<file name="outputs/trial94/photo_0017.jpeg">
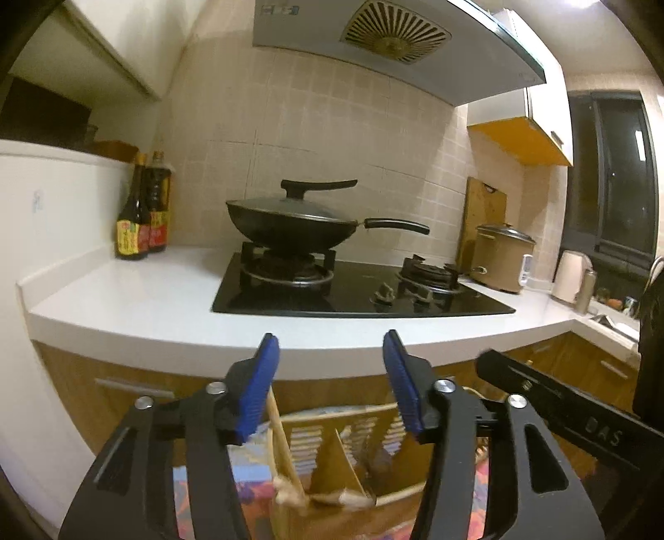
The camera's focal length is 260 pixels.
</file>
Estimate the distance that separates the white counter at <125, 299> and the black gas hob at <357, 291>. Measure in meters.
0.456
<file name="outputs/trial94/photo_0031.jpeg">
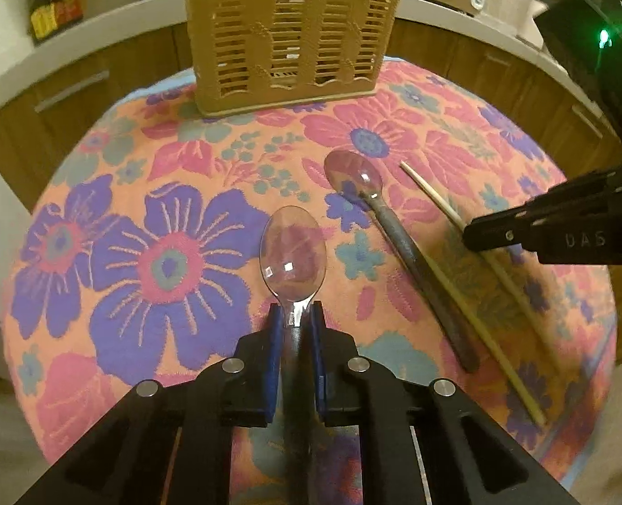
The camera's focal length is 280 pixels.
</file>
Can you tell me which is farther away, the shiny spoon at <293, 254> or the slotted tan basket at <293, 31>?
slotted tan basket
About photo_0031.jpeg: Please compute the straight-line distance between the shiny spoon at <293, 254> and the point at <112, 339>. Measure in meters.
0.107
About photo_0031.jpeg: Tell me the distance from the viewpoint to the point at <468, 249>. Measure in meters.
0.164
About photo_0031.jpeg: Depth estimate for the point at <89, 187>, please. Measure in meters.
0.157
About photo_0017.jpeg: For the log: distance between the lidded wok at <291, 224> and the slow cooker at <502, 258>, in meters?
0.786
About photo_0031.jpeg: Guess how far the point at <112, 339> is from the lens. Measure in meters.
0.111
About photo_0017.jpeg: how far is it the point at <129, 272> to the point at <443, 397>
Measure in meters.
0.591
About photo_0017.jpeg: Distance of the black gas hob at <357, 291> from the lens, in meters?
0.548
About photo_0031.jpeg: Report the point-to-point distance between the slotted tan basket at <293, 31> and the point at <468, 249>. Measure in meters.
0.207
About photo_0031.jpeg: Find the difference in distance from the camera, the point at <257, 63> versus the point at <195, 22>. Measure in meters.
0.049
